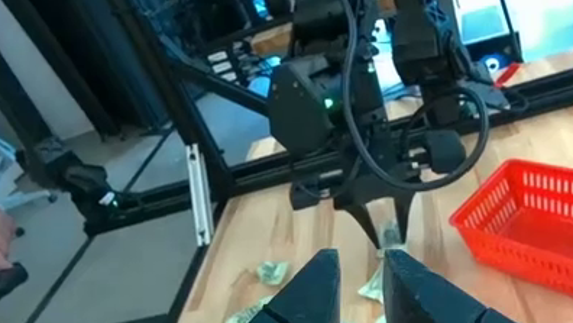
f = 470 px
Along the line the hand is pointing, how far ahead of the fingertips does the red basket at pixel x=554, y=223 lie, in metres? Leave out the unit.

0.333

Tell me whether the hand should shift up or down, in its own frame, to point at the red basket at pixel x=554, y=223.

down

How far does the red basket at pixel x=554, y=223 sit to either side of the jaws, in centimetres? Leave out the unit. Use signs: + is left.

-21.8

